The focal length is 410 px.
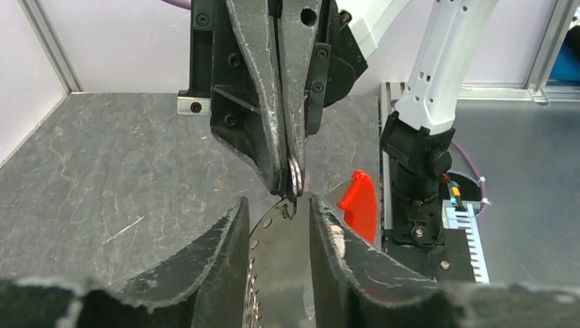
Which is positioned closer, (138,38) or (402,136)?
(402,136)

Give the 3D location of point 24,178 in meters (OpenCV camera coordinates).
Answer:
(-0.486, 0.026, 0.730)

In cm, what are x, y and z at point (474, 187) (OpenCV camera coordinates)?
(28.3, 3.6, 63.0)

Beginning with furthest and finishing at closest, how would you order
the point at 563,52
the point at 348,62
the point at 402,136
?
1. the point at 563,52
2. the point at 402,136
3. the point at 348,62

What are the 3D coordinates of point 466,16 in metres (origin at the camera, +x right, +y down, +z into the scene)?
(0.187, -0.157, 0.429)

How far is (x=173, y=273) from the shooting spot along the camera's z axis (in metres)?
0.08

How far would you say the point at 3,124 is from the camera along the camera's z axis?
0.79 metres

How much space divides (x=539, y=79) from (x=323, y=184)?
0.48m

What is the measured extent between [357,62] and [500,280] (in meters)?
0.36

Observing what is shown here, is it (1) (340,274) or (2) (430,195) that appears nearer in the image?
(1) (340,274)

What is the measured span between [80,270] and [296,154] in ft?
1.79

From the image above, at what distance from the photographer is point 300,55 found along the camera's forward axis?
0.550ft

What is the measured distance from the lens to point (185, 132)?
2.591 ft

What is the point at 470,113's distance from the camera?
766 millimetres

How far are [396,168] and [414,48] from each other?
1.027 feet

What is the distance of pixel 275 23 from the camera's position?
0.573 ft

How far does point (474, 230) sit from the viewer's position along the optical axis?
1.889 ft

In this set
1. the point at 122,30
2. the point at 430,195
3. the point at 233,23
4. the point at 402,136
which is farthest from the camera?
the point at 122,30

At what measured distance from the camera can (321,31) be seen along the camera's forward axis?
0.21 m

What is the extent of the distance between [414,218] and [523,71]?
434 millimetres

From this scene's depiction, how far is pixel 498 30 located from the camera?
74.5 centimetres

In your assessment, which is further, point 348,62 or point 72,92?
point 72,92

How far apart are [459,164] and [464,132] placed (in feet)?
0.29
